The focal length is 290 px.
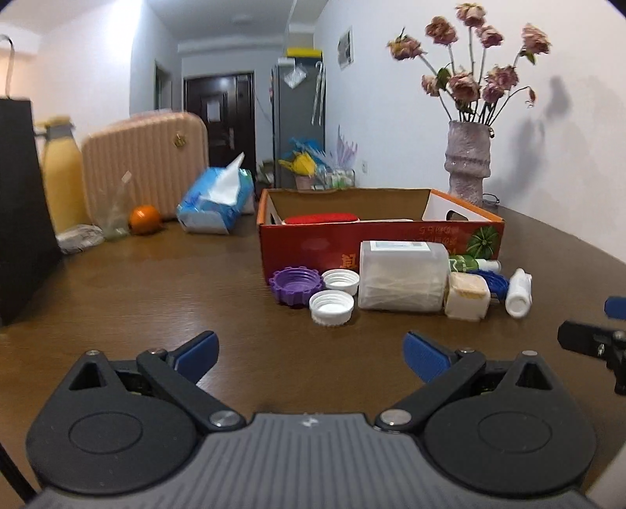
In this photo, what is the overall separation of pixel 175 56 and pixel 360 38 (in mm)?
3275

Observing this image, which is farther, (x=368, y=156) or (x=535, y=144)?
(x=368, y=156)

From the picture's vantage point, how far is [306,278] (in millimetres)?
305

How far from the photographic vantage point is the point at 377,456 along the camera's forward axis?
0.047 meters

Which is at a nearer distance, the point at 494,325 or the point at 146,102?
the point at 494,325

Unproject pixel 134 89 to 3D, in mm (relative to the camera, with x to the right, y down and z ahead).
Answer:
(-1747, -1691, 2117)

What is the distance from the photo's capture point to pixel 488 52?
67.1 cm

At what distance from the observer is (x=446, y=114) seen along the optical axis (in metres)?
1.037

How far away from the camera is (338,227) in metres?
0.314

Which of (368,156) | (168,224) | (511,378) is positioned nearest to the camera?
(511,378)

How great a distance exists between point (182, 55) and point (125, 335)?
5.067 m

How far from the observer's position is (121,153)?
0.498 metres

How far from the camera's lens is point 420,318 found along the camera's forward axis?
0.264 m

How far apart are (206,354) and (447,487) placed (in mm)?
114

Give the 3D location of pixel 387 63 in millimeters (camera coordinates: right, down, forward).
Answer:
(457, -1186, 1418)

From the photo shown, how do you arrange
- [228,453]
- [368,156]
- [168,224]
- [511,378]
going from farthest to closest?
[368,156], [168,224], [511,378], [228,453]

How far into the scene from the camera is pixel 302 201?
52.2cm

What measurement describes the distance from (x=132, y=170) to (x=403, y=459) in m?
0.665

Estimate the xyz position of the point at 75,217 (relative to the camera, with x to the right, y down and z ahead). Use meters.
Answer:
(-0.574, -0.106, 0.534)

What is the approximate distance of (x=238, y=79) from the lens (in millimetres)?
3989

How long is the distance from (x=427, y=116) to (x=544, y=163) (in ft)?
2.354

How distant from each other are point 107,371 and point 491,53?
1163 mm

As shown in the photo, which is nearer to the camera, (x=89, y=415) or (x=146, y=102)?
(x=89, y=415)
